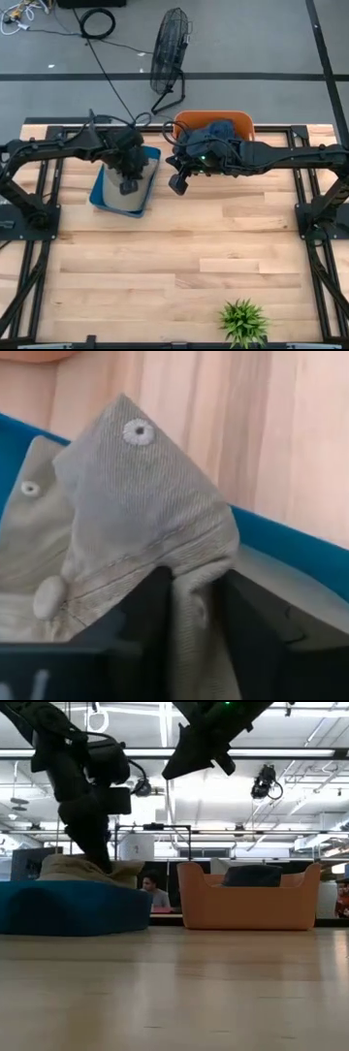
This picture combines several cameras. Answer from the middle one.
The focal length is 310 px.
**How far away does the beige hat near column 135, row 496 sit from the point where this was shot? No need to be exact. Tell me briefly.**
Roughly 4 in from the viewpoint.

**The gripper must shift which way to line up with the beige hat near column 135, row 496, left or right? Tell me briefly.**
The beige hat near column 135, row 496? left.

